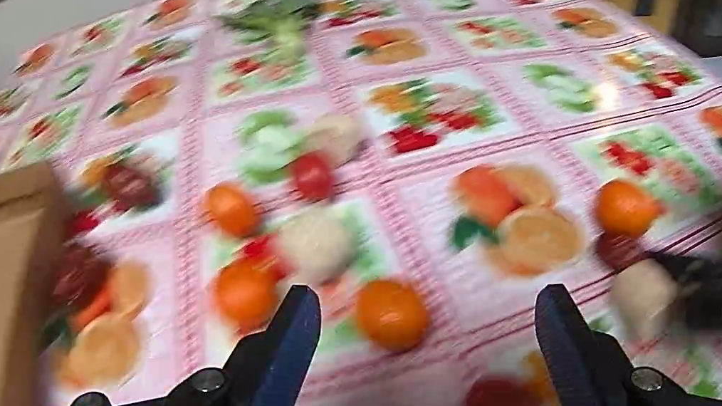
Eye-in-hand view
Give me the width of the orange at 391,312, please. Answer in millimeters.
Just about 35 mm.

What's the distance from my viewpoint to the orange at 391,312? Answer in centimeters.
Looks like 17.6 cm.

